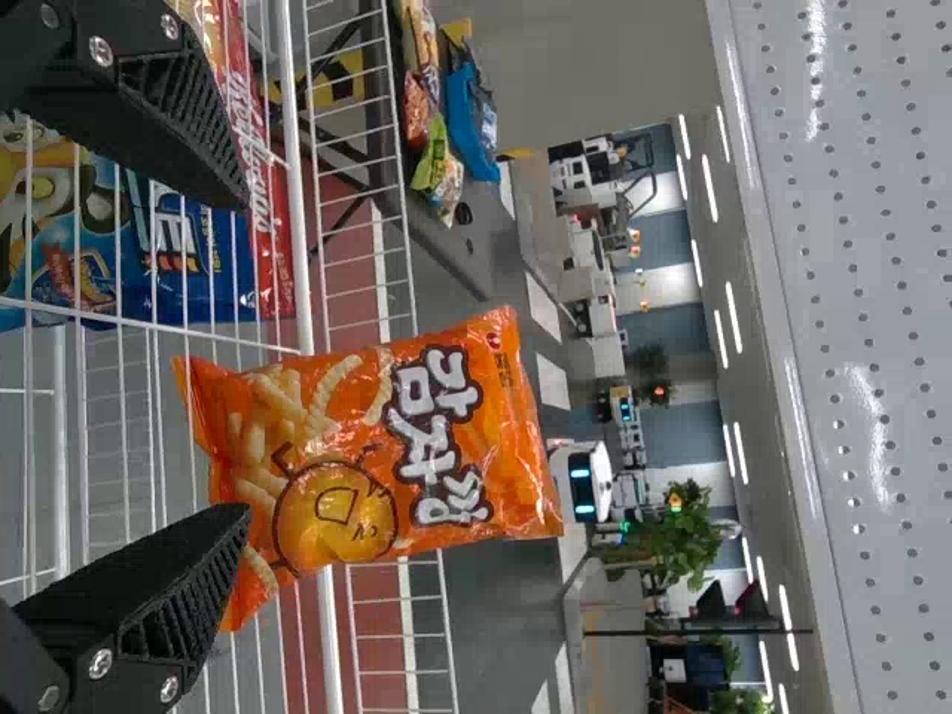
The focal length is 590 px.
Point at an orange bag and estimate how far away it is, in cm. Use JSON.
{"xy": [380, 460], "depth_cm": 36.0}
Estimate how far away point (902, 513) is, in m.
0.349
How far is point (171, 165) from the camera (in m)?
0.127
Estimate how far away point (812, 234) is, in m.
0.377
